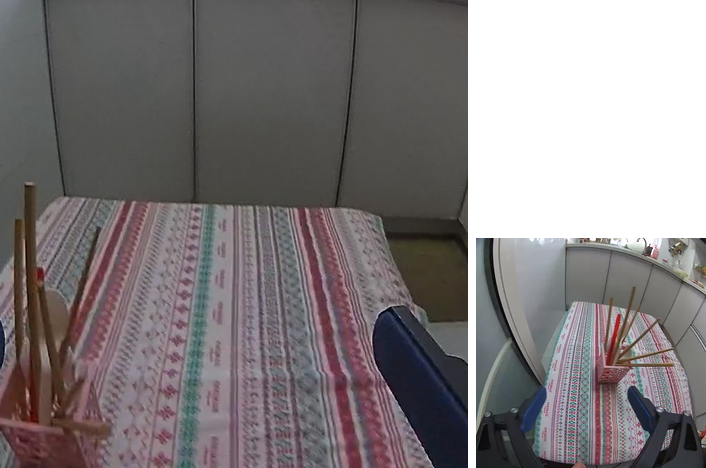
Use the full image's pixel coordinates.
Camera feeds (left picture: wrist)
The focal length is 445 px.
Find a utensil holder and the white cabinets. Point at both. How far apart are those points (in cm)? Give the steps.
Utensil holder: at (53, 449), depth ≈ 30.8 cm
White cabinets: at (275, 89), depth ≈ 109.5 cm
Gap across the image ≈ 56.5 cm
Depth gap = 109.5 - 30.8 = 78.7 cm
Straight-line distance = √(gap across the image² + depth gap²) = √(56.5² + 78.7²) = 96.9 cm
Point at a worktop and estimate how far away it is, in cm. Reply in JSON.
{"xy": [260, 363], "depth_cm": 47.7}
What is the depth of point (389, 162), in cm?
113.5
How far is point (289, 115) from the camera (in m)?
1.12
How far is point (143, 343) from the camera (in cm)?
50.7
